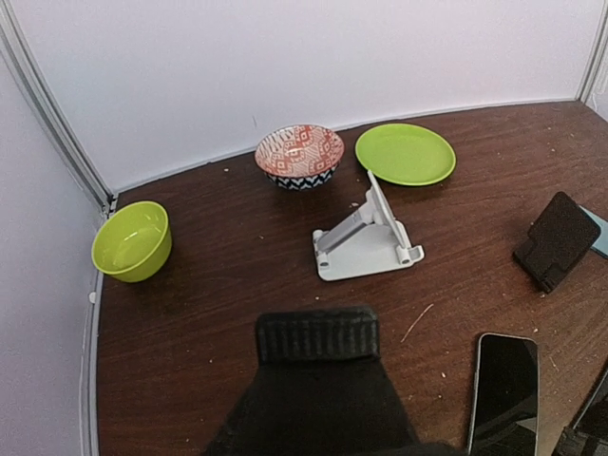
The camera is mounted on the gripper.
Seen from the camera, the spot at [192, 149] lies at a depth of 52 cm.
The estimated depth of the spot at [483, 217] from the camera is 38 cm.
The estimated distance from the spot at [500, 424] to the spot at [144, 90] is 61 cm.
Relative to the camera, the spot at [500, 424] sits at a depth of 22 cm.
